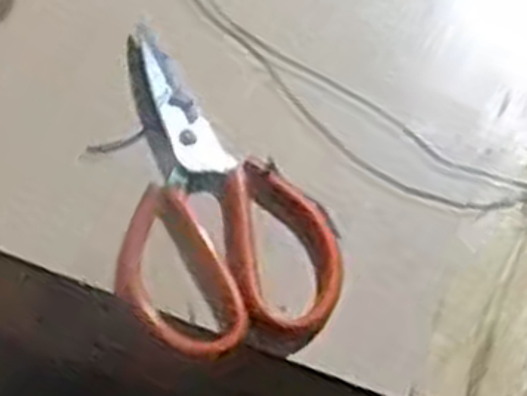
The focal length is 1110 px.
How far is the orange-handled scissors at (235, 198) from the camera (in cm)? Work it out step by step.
Edge pixels: (127, 61), (344, 282)
Real span across the line of sight ≈ 16.2 cm
Span in pixels = sqrt((344 - 127)^2 + (282 - 61)^2) = 310 px
Distance from the camera = focal length * real span / span in pixels = 1110 * 16.2 / 310 = 58.0 cm
